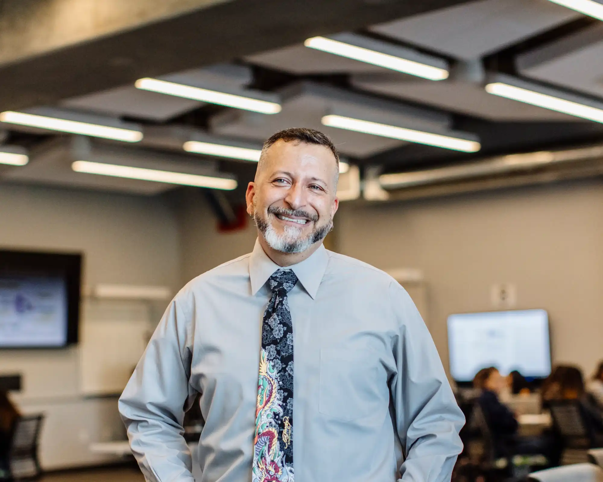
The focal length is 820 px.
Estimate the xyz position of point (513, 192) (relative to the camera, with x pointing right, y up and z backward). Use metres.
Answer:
(2.54, 0.58, -9.86)

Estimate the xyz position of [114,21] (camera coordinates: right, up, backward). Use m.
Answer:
(-1.02, 1.19, -4.46)

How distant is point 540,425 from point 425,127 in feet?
10.2

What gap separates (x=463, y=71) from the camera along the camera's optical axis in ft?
21.9

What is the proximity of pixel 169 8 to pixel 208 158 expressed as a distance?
6938mm

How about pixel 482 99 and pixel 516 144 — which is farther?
pixel 516 144

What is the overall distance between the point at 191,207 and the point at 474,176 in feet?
16.7

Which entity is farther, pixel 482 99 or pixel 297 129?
pixel 482 99

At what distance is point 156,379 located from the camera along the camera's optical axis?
199 cm

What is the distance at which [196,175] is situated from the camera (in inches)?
404

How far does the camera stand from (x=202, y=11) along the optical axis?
4.08m

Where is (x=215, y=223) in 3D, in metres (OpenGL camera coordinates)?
(-1.32, 0.26, -12.56)

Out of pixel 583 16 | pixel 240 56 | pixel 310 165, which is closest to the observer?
pixel 310 165

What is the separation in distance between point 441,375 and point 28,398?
1000 cm

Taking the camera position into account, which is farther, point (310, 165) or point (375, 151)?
point (375, 151)

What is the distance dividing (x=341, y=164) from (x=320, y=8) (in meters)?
5.60

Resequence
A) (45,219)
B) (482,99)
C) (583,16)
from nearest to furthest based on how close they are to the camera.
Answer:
(583,16)
(482,99)
(45,219)

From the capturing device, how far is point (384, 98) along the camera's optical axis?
820 cm

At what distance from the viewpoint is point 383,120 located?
7.87 meters

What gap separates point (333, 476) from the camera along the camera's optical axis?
1.82 meters

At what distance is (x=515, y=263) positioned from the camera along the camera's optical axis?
385 inches

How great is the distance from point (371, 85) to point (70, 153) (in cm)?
362

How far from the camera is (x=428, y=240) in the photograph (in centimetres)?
1066
